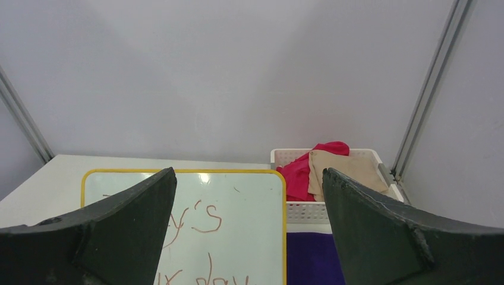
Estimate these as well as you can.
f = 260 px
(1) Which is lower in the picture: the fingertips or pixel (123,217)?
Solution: pixel (123,217)
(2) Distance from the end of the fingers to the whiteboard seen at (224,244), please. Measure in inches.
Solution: about 12.2 inches
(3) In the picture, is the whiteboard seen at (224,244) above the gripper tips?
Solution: no
